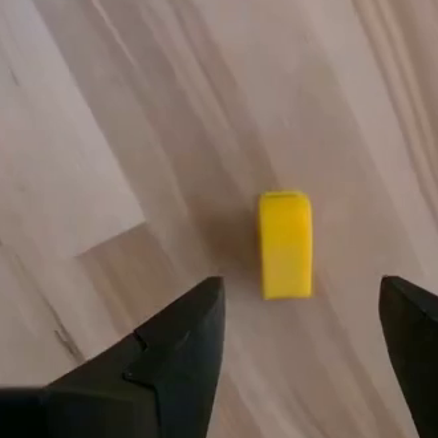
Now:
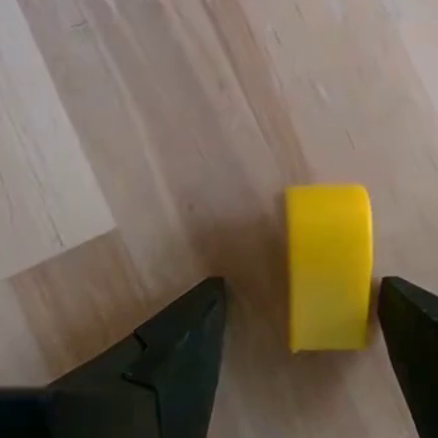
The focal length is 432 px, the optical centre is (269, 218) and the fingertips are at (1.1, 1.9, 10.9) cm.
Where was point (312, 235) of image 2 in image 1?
[274, 232]
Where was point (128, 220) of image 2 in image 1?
[154, 216]
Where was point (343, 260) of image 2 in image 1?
[294, 248]
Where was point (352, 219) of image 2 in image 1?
[300, 222]
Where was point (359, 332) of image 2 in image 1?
[308, 287]
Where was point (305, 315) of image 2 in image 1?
[273, 279]
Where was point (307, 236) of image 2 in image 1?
[271, 233]
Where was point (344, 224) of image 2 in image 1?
[294, 225]
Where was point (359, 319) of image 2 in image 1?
[307, 280]
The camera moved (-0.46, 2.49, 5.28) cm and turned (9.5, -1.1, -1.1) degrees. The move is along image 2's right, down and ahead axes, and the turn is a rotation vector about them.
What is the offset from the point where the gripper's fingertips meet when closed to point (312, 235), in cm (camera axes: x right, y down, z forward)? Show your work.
Match in image 1: (274, 232)
Lens distortion: small
With the camera's turn undone = (274, 232) rotated by (-9.5, 1.1, 1.1) degrees = (282, 305)
Parallax in y = 305 − 235 = 70 px
Pixels from centre = 305 − 218 = 87 px
Depth = (focal length × move down − pixels from centre × move ahead) ÷ parallax = (432 × 2.49 − 87 × 5.28) ÷ 70 = (1075.68 − 459.36) ÷ 70 = 616.32 ÷ 70 = 8.8 cm
Right of the camera = (x − centre x) × depth ÷ focal length = (312 − 269) × 8.8 ÷ 432 = 0.9 cm
Down from the camera = (y − centre y) × depth ÷ focal length = (235 − 218) × 8.8 ÷ 432 = 0.3 cm
From the fingertips = (right, down, depth) − fingertips = (0.9, 0.3, 8.8) − (1.1, 1.9, 10.9) = (-0.2, -1.6, -2.1) cm
Between the fingers? no
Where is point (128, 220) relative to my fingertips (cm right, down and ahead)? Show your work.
Match in image 1: (154, 216)
Lens distortion: small
With the camera's turn undone = (154, 216) rotated by (-9.5, 1.1, 1.1) degrees = (161, 286)
Parallax in y = 286 − 220 = 66 px
Pixels from centre = 286 − 218 = 68 px
Depth = (focal length × move down − pixels from centre × move ahead) ÷ parallax = (432 × 2.49 − 68 × 5.28) ÷ 66 = (1075.68 − 359.04) ÷ 66 = 716.64 ÷ 66 = 10.9 cm
Right of the camera = (x − centre x) × depth ÷ focal length = (128 − 269) × 10.9 ÷ 432 = -3.6 cm
Down from the camera = (y − centre y) × depth ÷ focal length = (220 − 218) × 10.9 ÷ 432 = 0.1 cm
From the fingertips = (right, down, depth) − fingertips = (-3.6, 0.1, 10.9) − (1.1, 1.9, 10.9) = (-4.7, -1.8, 0.0) cm
Between the fingers? maybe
